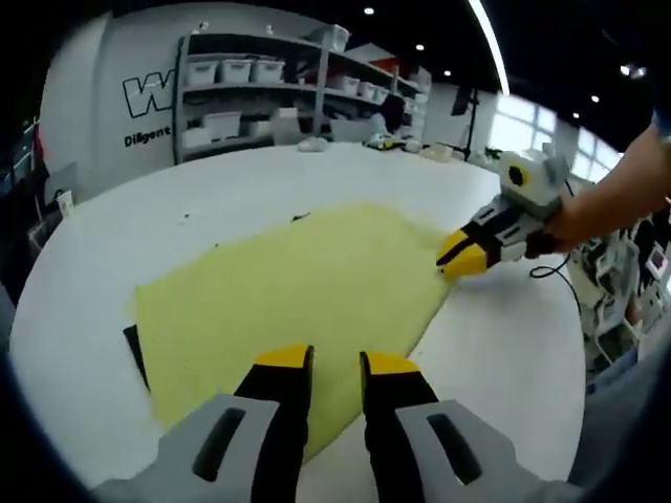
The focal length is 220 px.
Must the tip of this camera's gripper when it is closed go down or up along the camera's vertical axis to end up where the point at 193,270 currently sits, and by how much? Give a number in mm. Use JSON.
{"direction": "up", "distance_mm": 29}

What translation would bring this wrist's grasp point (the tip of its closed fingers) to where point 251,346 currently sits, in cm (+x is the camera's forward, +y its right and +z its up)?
(1.5, -6.0, -1.8)

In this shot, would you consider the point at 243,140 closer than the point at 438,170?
No

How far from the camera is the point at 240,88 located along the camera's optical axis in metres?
1.535

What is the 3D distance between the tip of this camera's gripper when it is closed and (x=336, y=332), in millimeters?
39

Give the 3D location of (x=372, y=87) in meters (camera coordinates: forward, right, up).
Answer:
(2.561, 0.478, 2.354)

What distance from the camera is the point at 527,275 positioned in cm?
25.4

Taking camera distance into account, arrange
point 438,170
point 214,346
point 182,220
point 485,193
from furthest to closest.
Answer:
point 438,170
point 485,193
point 182,220
point 214,346

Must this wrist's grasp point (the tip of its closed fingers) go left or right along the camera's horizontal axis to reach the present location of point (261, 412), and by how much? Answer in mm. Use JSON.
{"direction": "left", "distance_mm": 21}

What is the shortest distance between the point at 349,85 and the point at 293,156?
2.410 m

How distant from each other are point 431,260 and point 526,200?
140mm

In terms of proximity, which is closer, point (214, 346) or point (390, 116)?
point (214, 346)

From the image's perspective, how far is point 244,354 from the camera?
13.2 cm

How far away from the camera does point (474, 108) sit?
4.910 ft

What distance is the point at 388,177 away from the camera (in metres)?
0.596

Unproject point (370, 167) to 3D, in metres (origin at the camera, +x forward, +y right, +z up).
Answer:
(0.683, 0.101, 0.270)

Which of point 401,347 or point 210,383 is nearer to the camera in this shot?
point 210,383

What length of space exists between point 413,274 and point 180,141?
79.03 inches

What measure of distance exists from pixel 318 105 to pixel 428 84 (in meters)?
3.756

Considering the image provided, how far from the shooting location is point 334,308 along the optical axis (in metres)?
0.182

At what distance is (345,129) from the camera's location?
132.7 centimetres

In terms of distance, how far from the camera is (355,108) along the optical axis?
3.255m

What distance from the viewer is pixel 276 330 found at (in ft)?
0.507

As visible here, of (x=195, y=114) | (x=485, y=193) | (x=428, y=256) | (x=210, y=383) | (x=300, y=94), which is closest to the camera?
(x=210, y=383)

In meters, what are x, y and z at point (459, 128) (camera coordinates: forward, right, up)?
(4.025, 2.776, 2.819)

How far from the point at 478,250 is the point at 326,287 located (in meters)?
0.157

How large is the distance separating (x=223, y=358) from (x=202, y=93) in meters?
2.560
